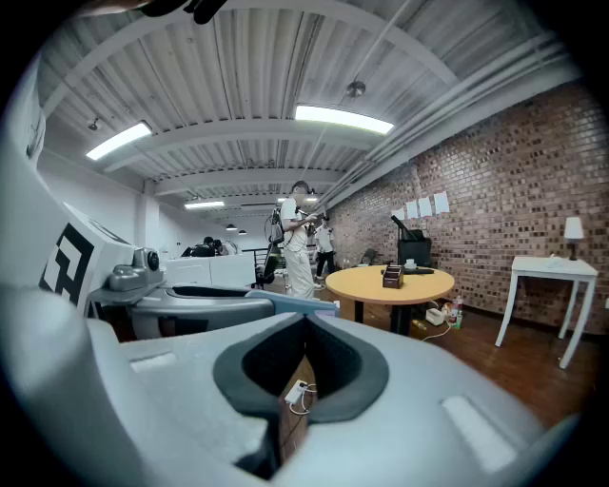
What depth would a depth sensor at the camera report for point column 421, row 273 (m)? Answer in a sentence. Point column 421, row 273 lies at roughly 0.948 m from the camera.
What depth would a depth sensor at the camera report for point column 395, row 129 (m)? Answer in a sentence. Point column 395, row 129 lies at roughly 1.823 m from the camera.
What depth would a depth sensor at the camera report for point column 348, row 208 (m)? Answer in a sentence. Point column 348, row 208 lies at roughly 4.168 m from the camera.
